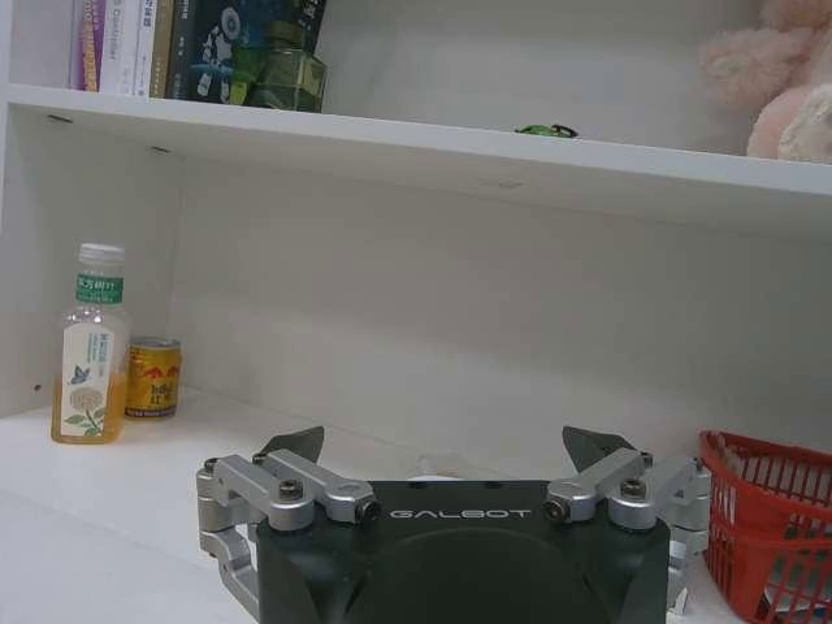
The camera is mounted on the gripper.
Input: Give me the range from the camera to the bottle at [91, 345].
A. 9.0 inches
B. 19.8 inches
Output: B.
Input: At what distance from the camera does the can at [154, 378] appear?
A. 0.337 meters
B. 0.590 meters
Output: B.
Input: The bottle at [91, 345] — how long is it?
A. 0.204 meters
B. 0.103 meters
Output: A.
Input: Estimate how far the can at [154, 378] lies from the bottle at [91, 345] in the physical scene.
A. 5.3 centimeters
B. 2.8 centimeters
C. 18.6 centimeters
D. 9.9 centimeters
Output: D.
